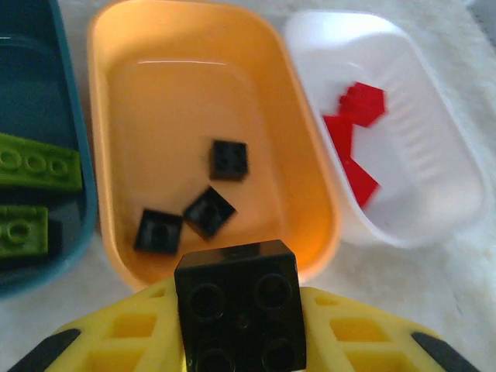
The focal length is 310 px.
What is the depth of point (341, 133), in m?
0.308
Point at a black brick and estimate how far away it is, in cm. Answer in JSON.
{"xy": [236, 287], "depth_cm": 7.7}
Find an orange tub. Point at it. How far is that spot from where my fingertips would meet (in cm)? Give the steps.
Where the fingertips would meet: pixel (245, 299), depth ≈ 9.4 cm
Orange tub: pixel (116, 47), depth ≈ 25.9 cm
Forward = object depth - fingertip depth = 25.9 - 9.4 = 16.5 cm
Right of the fingertips ≈ -10.9 cm
Down from the fingertips ≈ -15.5 cm
Straight-line distance = √(forward² + right² + down²) = √(16.5² + (-10.9)² + (-15.5)²) = 25.1 cm
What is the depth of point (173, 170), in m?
0.268
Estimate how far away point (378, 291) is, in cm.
28.6
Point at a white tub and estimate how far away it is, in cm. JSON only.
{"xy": [434, 100], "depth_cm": 31.8}
